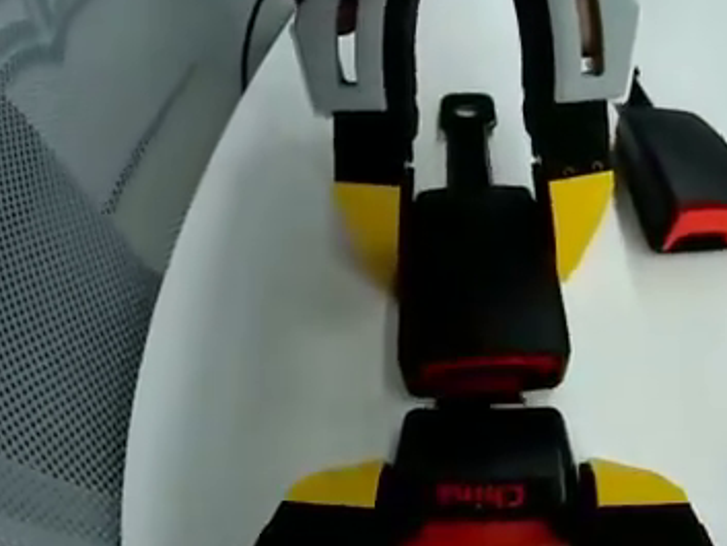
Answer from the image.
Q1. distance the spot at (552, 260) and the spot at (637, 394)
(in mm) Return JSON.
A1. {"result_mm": 58}

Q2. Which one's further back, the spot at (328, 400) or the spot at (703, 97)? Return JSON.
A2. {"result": "spot at (703, 97)"}

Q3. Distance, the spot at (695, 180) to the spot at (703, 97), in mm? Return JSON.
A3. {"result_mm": 126}

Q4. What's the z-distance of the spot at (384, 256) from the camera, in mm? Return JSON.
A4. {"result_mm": 155}

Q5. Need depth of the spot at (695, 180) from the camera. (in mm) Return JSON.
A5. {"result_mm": 132}

